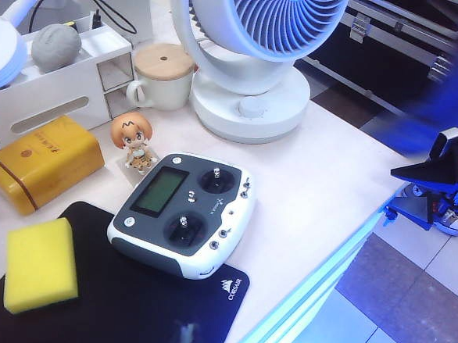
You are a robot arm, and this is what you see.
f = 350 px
right or left: to end up in the horizontal centre of the frame, which way does the bright yellow cleaning sponge move?
right

In this gripper-camera shot, is the small orange-haired figurine positioned within 0.5 m of the fingertips, measured point to point?
yes

In the direction the gripper is pointing, would moving 0.3 m leave the fingertips short of the bright yellow cleaning sponge?
no

Image question: is the bright yellow cleaning sponge up or down from the small orange-haired figurine?
down

